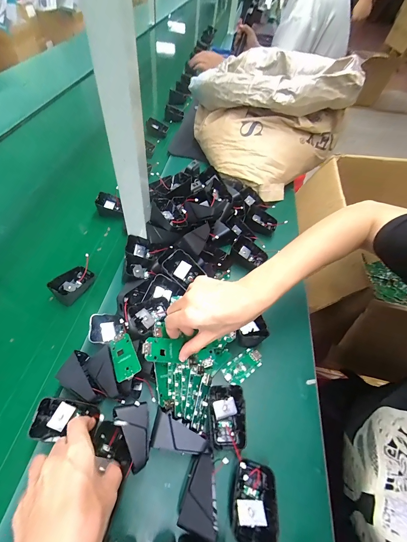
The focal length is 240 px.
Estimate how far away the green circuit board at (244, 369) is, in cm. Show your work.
Endpoints: (225, 380), (258, 351)
Actual size ≈ 6.5 cm
Apparent size = √((258 - 225)² + (380 - 351)²) = 44 px
Distance from the camera = focal length × actual size / apparent size = 240 × 6.5 / 44 = 35.5 cm
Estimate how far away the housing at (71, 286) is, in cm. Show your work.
Endpoints: (58, 300), (90, 270)
Actual size ≈ 7.5 cm
Apparent size = √((90 - 58)² + (300 - 270)²) = 44 px
Distance from the camera = focal length × actual size / apparent size = 240 × 7.5 / 44 = 40.9 cm
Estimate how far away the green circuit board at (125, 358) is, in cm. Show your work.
Endpoints: (117, 337), (130, 379)
Actual size ≈ 5.8 cm
Apparent size = √((130 - 117)² + (379 - 337)²) = 44 px
Distance from the camera = focal length × actual size / apparent size = 240 × 5.8 / 44 = 31.6 cm
